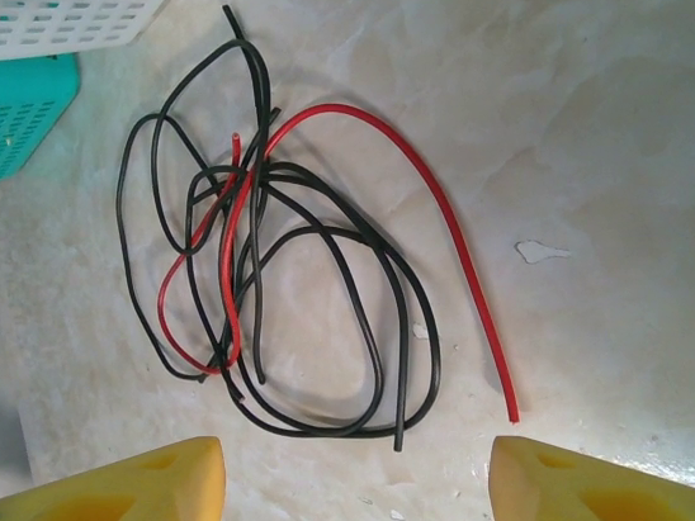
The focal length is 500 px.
Prompt: distance camera pixel (480, 516)
Measure in inches.
Response: 6.8 inches

Prompt: I want to know how far pixel (207, 185) is from the camera. Measure in inches.
Response: 10.4 inches

Prompt: Tell me the distance between the camera and pixel (214, 157). Measure in inches.
Response: 10.0 inches

Prompt: What depth does the camera see pixel (482, 295) at, in inches?
Response: 6.4 inches

Prompt: Which is farther from the spot the photo was taken from, pixel (179, 70) or pixel (327, 271)?
Response: pixel (179, 70)

Prompt: How far off is pixel (596, 436) from whoever took this picture, in inches?
Response: 5.6 inches

